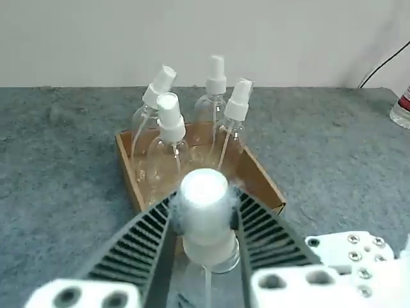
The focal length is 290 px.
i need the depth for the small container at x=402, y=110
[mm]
630
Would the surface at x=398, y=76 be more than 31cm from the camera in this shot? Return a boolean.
True
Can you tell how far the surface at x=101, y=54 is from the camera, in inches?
20.6
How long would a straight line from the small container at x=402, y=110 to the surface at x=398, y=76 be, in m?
0.169
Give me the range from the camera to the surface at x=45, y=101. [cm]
47.3
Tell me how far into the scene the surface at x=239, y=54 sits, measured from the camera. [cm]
59.5
